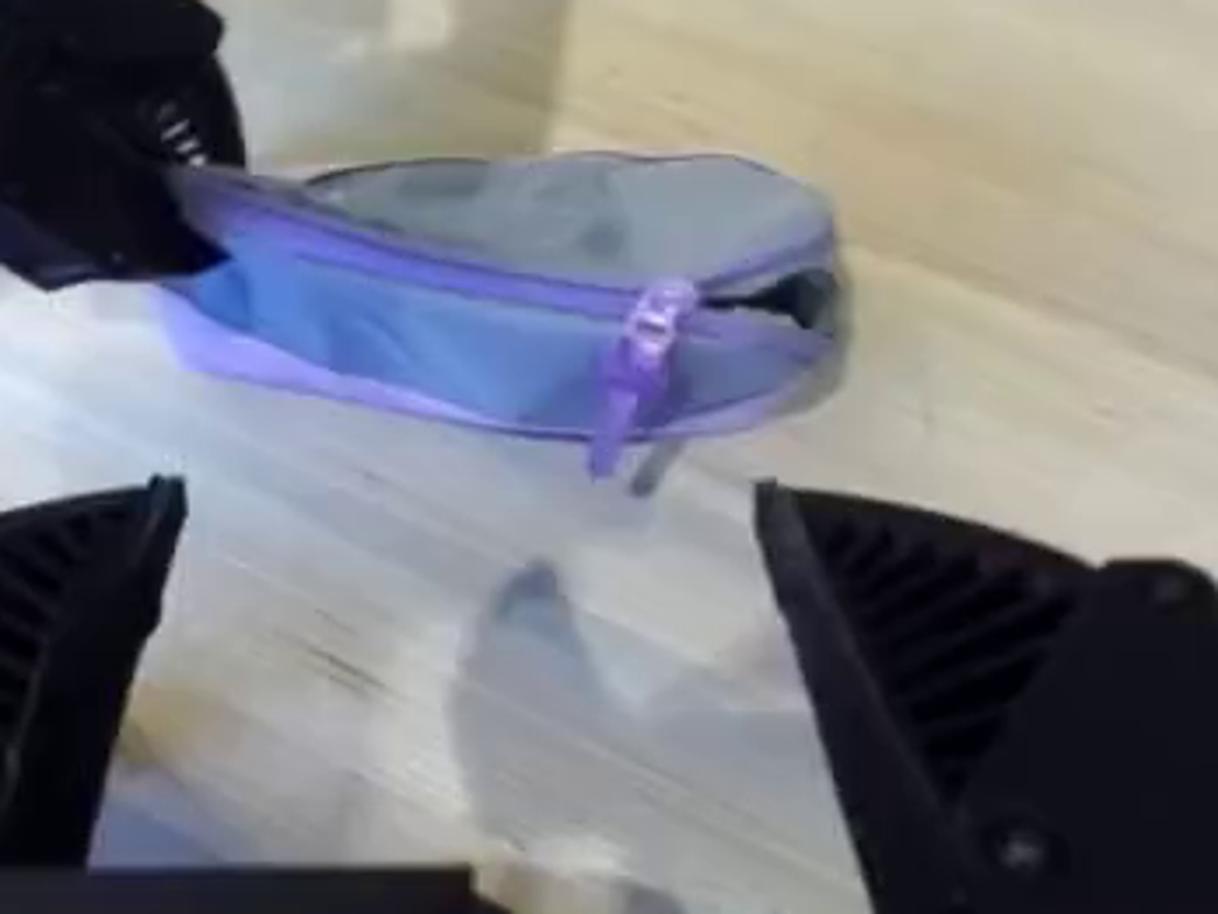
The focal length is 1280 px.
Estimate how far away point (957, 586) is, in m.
0.15
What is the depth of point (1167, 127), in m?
0.40
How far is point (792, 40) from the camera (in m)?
0.42
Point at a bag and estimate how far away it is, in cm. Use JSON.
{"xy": [477, 278], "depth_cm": 34.4}
